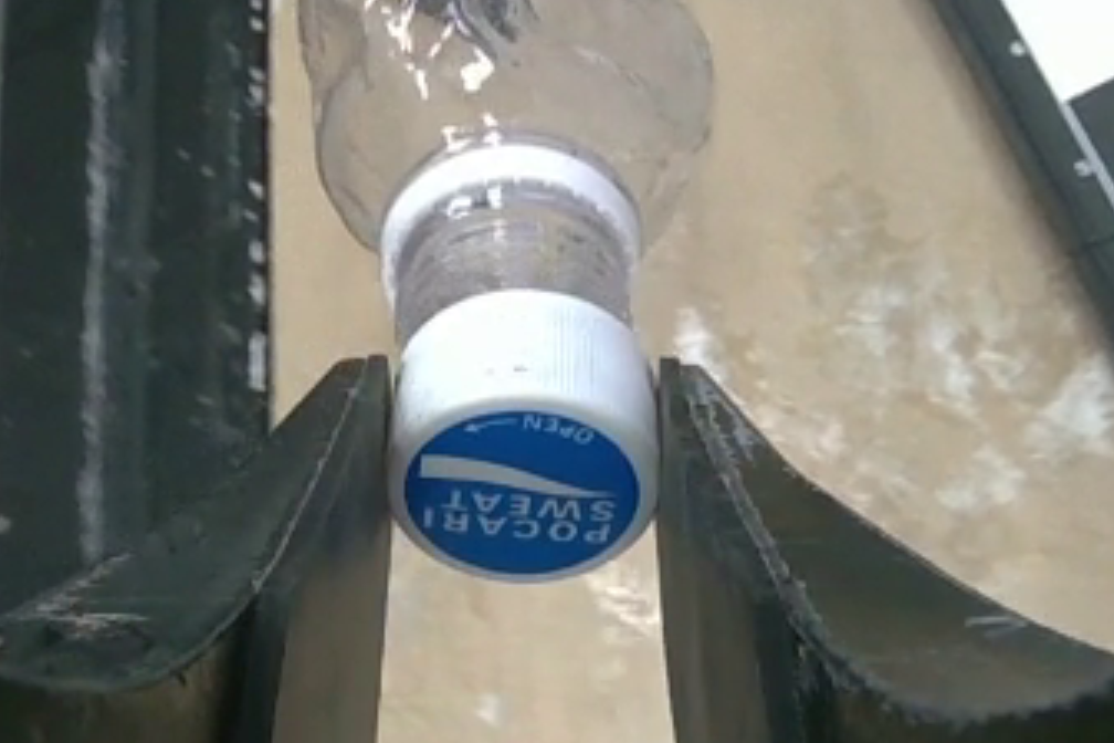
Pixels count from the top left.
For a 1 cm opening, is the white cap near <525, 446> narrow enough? no
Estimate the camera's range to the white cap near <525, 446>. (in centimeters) 12.2 cm
